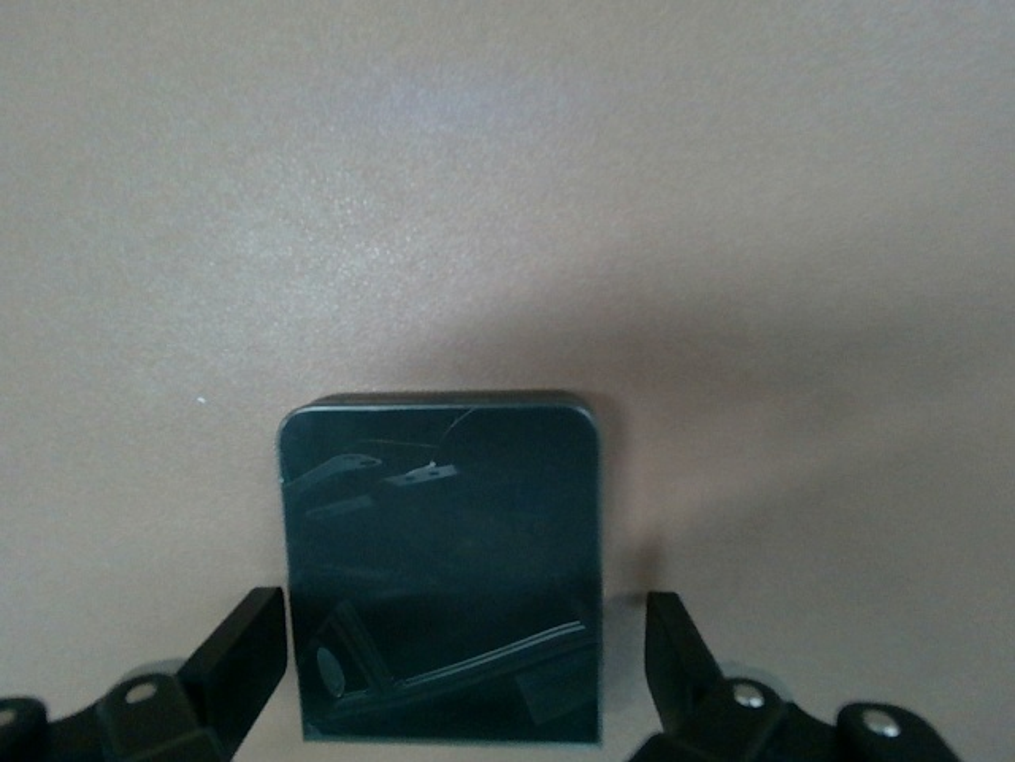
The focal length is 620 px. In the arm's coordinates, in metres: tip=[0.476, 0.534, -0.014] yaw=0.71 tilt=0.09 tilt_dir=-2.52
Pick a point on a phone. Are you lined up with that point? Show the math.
Phone: at (441, 570)
Spot straight below the gripper: (471, 607)
Offset right in the picture: about -0.003 m
Offset up in the picture: about 0.020 m
Picture right, in the arm's axes = (cos(yaw), sin(yaw)) = (cos(0.71), sin(0.71)) = (0.758, 0.652)
Picture up, in the arm's axes = (-sin(yaw), cos(yaw)) = (-0.652, 0.758)
Move = offset right * picture right + offset up * picture up = -0.003 * (0.758, 0.652) + 0.020 * (-0.652, 0.758) = (-0.015, 0.013) m
Goal = tip + move = (0.476, 0.534) + (-0.015, 0.013) = (0.461, 0.547) m
Length of the move = sqrt((-0.015)^2 + 0.013^2) = 0.01985 m
Lined up (within 0.02 m)? 0.01985 < 0.02, so yes
